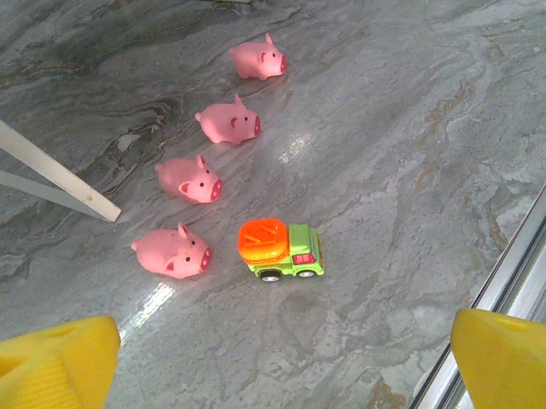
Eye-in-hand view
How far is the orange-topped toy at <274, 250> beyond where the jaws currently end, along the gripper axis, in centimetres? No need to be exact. 9cm
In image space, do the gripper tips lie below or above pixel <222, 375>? above
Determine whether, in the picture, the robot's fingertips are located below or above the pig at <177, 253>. below
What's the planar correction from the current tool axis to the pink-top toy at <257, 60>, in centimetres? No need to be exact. left 2cm, up 6cm
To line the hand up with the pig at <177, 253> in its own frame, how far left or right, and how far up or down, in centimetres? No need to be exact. left 7cm, down 5cm
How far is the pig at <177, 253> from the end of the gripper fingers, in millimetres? 133mm
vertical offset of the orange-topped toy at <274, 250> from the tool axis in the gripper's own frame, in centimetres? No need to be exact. down 3cm
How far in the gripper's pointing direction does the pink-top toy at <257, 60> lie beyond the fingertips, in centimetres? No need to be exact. 25cm
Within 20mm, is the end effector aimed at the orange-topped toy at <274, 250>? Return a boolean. false
